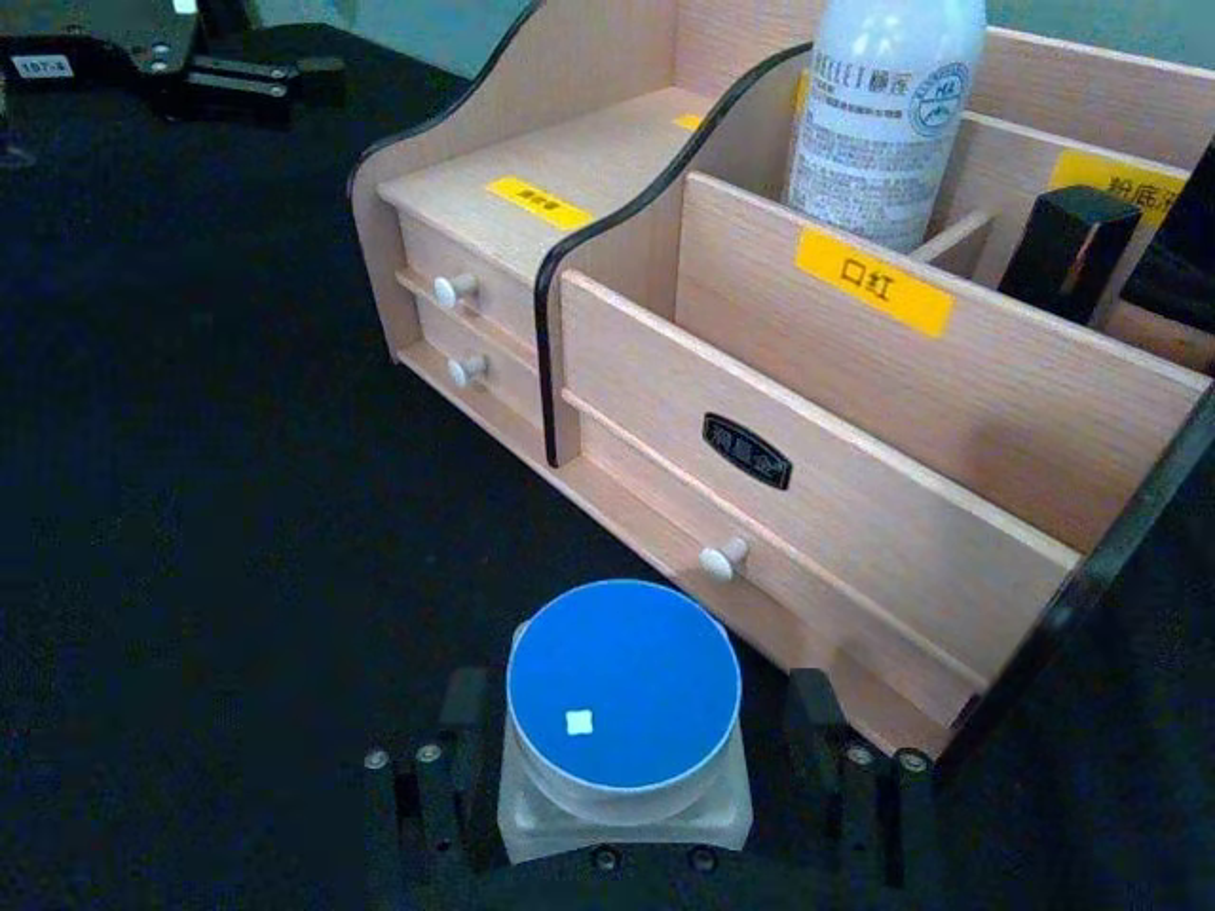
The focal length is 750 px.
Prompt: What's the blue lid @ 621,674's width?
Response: It's about 5.3 centimeters across.

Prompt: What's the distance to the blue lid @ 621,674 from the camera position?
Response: It's 17.2 centimeters away.

